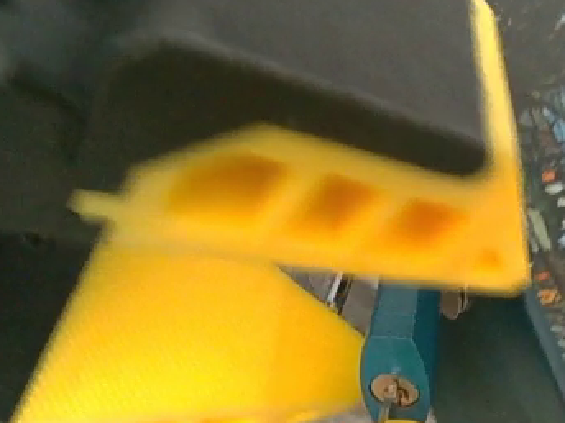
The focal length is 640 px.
farther one between the point at (541, 413) and the point at (473, 143):
the point at (541, 413)
farther one between the point at (30, 18) and the point at (271, 348):
the point at (271, 348)
farther one between the point at (542, 184) and the point at (334, 189):
the point at (542, 184)
lens-to-point at (220, 395) distance:
109 mm
the point at (220, 395) to the point at (542, 184) dist:
68 mm
